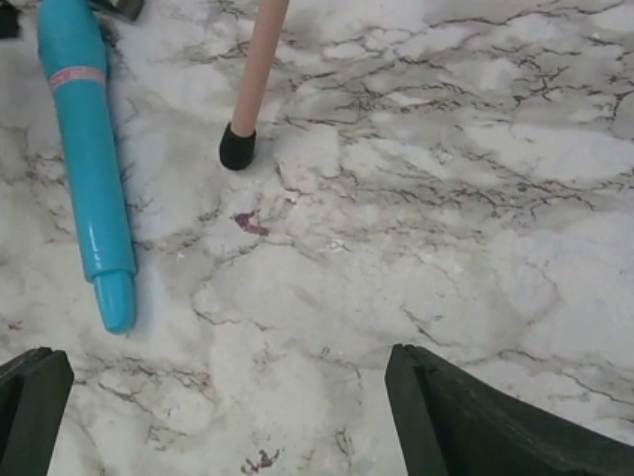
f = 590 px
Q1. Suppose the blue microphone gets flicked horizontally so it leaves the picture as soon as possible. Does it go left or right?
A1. left

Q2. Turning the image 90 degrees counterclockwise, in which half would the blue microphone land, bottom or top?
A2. bottom

